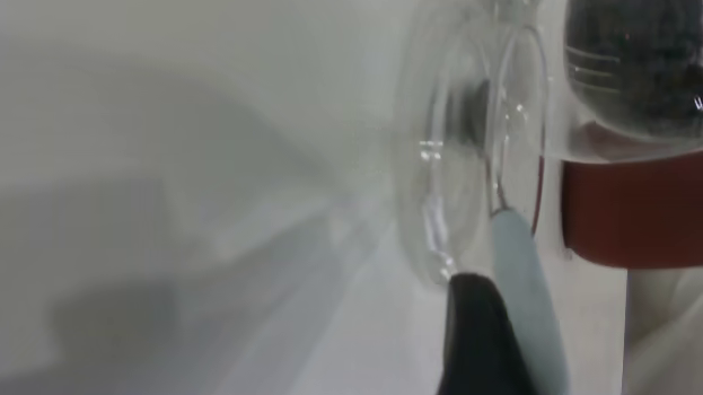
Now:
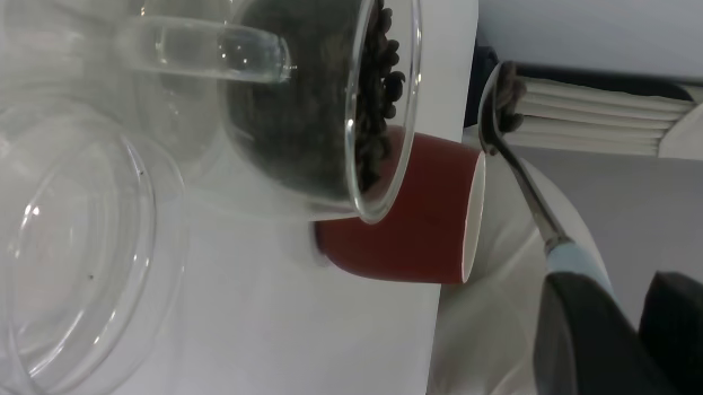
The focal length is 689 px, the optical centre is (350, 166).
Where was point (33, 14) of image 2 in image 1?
out of view
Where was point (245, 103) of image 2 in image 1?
[613, 27]
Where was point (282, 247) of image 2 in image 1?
[548, 223]
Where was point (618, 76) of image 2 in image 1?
out of view
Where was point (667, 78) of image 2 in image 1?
out of view
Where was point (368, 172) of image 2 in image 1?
out of view
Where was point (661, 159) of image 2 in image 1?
out of view
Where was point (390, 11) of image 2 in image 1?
out of view
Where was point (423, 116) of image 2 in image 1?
hidden
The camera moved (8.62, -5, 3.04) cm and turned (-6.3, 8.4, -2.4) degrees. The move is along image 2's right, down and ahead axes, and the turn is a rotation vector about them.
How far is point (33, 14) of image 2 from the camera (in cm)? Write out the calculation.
Same point in image 1: out of view, so can't triangulate
Depth by eye ~ 17.8 cm
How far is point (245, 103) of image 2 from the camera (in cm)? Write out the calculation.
Same point in image 1: (613, 27)
Lens distortion: small
With the camera's turn undone = (613, 27) rotated by (6.3, -8.4, 2.4) degrees = (515, -37)
Disparity in x = 515 - 245 = 270 px
Pixels from centre = 515 - 350 = 165 px
Depth = (focal length * move right - pixels from centre * move ahead) / disparity = (689 * 8.62 - 165 * 3.04) / 270 = (5939.18 - 501.6) / 270 = 5437.58 / 270 = 20.1 cm
